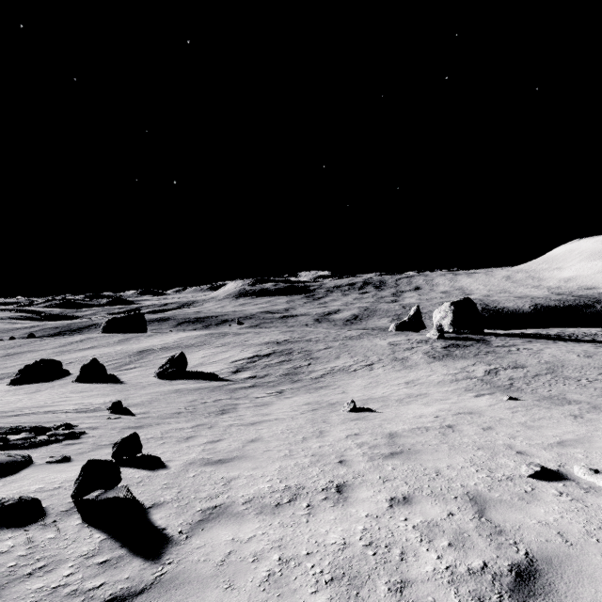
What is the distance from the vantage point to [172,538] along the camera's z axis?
13.2 feet

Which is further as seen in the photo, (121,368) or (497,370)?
(121,368)

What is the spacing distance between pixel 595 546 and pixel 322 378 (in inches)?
762

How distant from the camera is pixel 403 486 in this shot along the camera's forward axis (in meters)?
5.38

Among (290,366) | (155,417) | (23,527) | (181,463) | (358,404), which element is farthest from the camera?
(290,366)

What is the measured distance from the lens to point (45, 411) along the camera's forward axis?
1438cm

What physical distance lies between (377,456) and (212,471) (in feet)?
12.4

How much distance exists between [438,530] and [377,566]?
45.9 inches

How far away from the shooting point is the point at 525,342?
36000mm

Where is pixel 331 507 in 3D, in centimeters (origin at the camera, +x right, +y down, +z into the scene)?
(48, 324, 472)

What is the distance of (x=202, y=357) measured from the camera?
36312mm

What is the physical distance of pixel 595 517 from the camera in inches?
162

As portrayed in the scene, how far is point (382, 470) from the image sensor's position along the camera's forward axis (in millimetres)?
6207

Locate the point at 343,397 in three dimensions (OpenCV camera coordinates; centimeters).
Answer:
(233, 524, 1636)

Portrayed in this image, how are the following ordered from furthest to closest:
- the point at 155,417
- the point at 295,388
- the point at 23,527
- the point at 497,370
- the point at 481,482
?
the point at 497,370
the point at 295,388
the point at 155,417
the point at 481,482
the point at 23,527

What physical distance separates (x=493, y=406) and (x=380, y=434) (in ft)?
20.0

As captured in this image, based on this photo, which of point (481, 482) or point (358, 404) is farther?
point (358, 404)

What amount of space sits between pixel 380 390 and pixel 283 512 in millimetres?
14092

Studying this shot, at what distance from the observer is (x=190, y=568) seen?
3406 mm

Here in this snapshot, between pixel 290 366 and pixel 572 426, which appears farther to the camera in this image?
pixel 290 366

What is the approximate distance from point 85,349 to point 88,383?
3859cm

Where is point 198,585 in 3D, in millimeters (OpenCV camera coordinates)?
(-1064, 2965, 3137)

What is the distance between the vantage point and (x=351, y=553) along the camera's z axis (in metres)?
3.56
